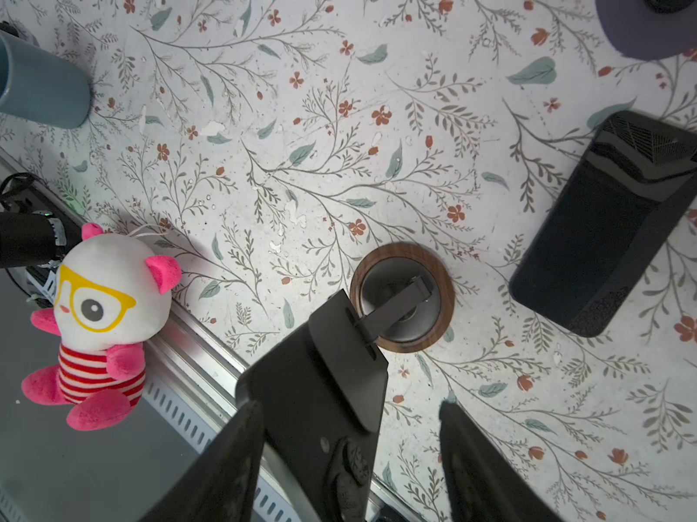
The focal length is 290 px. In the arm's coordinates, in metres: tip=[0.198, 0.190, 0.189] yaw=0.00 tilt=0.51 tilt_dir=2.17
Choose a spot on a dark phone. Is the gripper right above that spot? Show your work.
Dark phone: pixel (647, 165)
Spot straight below the gripper: (403, 313)
Gap right in the picture: about 0.165 m
Gap up in the picture: about 0.102 m
Picture right, in the arm's axes = (cos(yaw), sin(yaw)) = (cos(0.00), sin(0.00)) = (1.000, 0.000)
Picture up, in the arm's axes = (-sin(yaw), cos(yaw)) = (0.000, 1.000)
Move = gap right * picture right + gap up * picture up = 0.165 * (1.000, 0.000) + 0.102 * (0.000, 1.000) = (0.165, 0.102) m
Target = tip + move = (0.198, 0.190) + (0.165, 0.102) = (0.363, 0.292) m
Distance to move = sqrt(0.165^2 + 0.102^2) = 0.194 m
Lined up (within 0.02 m)? 0.194 >= 0.02, so no
